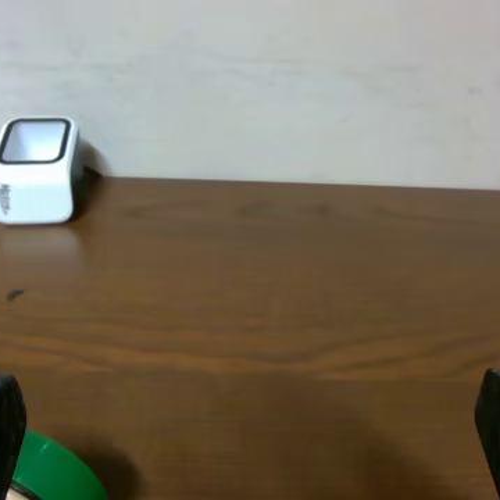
(1) Alignment to the green-lidded jar, two components please: lateral and vertical. Reply in plain English.
Solution: Needs 80 mm left and 96 mm down to point at the green-lidded jar.
(2) Please estimate how far the green-lidded jar lies ahead of the gripper tips along its pointing axis. Tell me briefly.
Solution: Approx. 60 mm.
